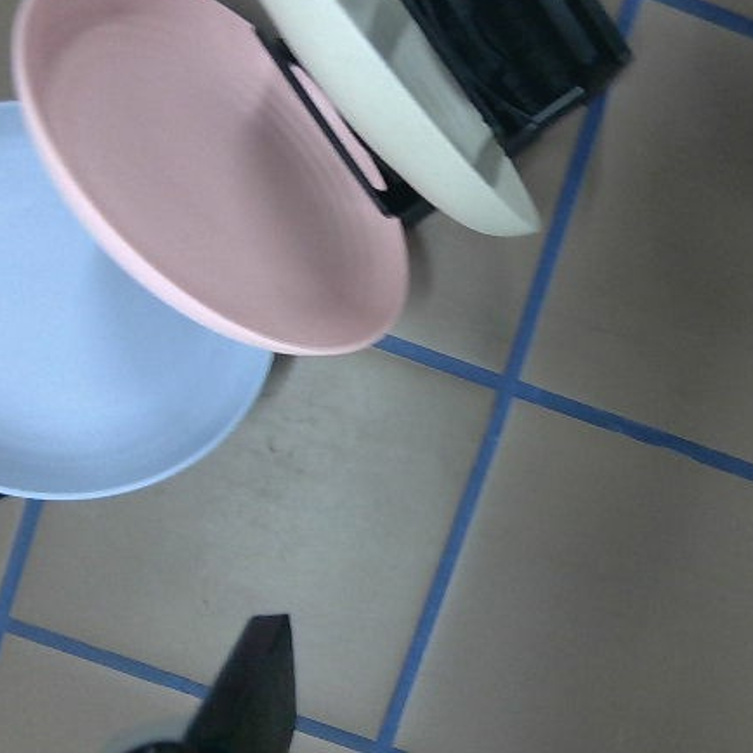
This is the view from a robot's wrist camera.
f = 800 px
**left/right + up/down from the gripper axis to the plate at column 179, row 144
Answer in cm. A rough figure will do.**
left 15, then up 12

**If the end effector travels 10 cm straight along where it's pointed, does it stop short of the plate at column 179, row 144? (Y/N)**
Y.

